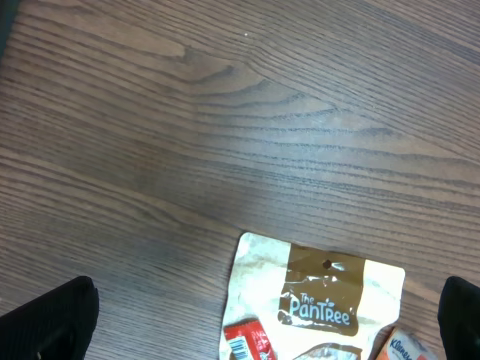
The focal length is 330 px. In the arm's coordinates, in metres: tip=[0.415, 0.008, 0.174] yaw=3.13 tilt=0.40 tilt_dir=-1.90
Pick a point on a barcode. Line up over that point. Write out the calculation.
Barcode: at (238, 345)
Going straight down, the gripper lands at: (235, 204)
Offset right in the picture ≈ 0.002 m
Offset up in the picture ≈ -0.114 m
Picture right, in the arm's axes = (cos(yaw), sin(yaw)) = (cos(3.13), sin(3.13)) = (-1.000, 0.012)
Picture up, in the arm's axes = (-sin(yaw), cos(yaw)) = (-0.012, -1.000)
Move = offset right × picture right + offset up × picture up = 0.002 × (-1.000, 0.012) + (-0.114) × (-0.012, -1.000) = (-0.001, 0.114) m
New position = tip + move = (0.415, 0.008) + (-0.001, 0.114) = (0.414, 0.122) m
Distance to move = √((-0.001)² + 0.114²) = 0.114 m
Lined up before the move (within 0.02 m)? 0.114 ≥ 0.02, so no
